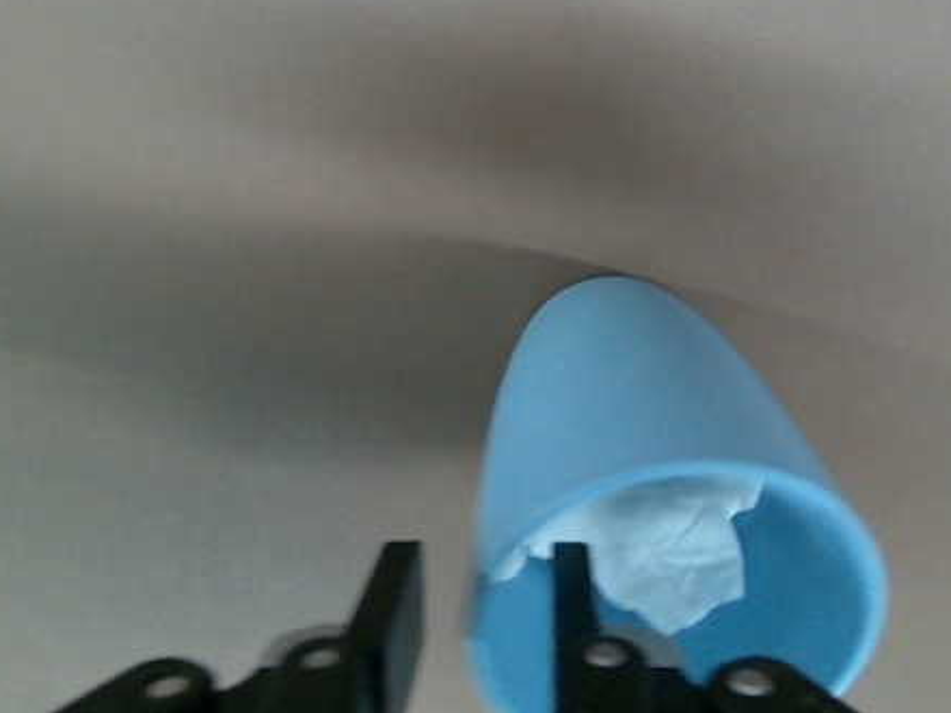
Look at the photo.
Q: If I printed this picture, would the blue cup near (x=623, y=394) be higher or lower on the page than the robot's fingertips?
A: Higher.
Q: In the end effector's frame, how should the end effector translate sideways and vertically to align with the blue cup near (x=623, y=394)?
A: Right by 28 mm, then up by 36 mm.
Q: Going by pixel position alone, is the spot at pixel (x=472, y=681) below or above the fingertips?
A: Below.
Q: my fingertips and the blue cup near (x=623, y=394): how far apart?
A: 48 mm.
